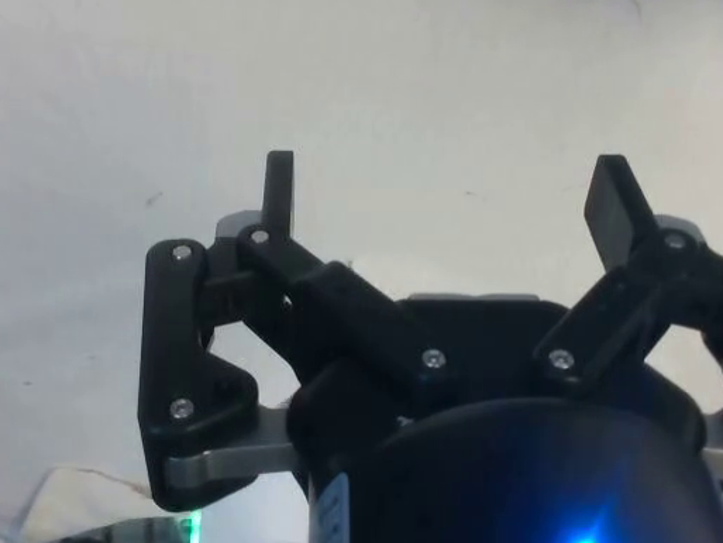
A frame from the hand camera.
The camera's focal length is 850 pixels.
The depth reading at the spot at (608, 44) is twenty-two inches.
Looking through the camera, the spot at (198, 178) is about twenty-four inches away.
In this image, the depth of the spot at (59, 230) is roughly twenty-five inches.
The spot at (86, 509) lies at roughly thirty-two inches from the camera.
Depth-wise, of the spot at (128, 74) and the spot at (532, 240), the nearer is the spot at (128, 74).
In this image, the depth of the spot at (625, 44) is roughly twenty-two inches.
